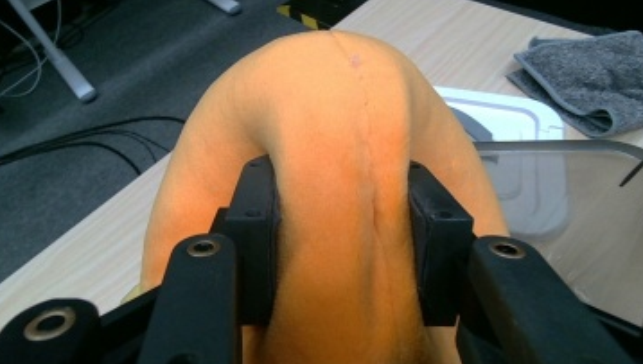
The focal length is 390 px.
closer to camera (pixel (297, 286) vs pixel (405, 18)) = Pixel (297, 286)
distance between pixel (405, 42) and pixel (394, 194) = 18.7 inches
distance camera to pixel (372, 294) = 3.4 inches
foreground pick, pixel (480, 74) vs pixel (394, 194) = Pixel (394, 194)
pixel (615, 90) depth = 16.1 inches
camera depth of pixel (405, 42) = 20.3 inches
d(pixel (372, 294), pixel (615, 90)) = 17.5 inches
